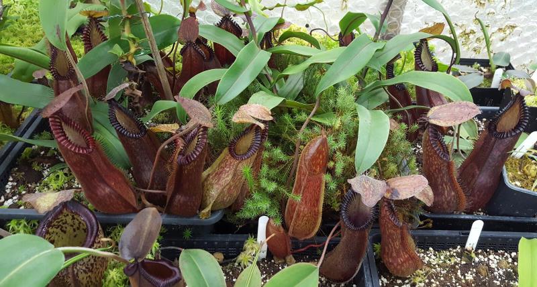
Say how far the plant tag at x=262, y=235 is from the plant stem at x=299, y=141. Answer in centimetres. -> 16 centimetres
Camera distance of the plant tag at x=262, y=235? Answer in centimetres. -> Estimated at 87 centimetres.
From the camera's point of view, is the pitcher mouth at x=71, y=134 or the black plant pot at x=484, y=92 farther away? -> The black plant pot is the farther one.
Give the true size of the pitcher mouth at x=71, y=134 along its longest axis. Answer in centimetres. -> Looks like 7 centimetres.
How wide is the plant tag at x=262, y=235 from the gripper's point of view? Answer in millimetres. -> 13 millimetres or so.
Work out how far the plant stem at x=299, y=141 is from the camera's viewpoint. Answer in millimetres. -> I'd say 852 millimetres.
